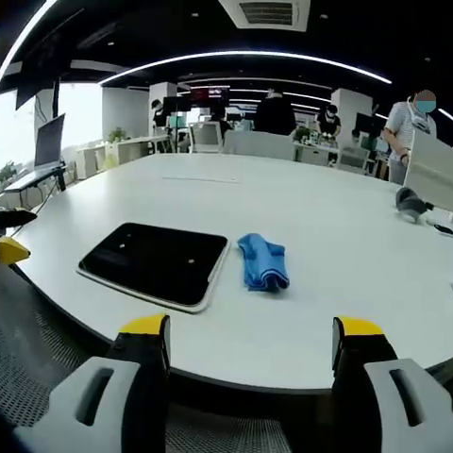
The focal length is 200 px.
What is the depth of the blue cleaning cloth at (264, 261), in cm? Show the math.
Real size ≈ 5.5 cm
Opposite edges: (243, 264), (283, 259)
Apparent size = √((283 − 243)² + (264 − 259)²) = 40 px
Distance from the camera = focal length × real size ÷ apparent size = 200 × 5.5 ÷ 40 = 27.5 cm
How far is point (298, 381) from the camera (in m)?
0.14
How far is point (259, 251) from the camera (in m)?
0.27
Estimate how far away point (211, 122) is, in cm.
200.0
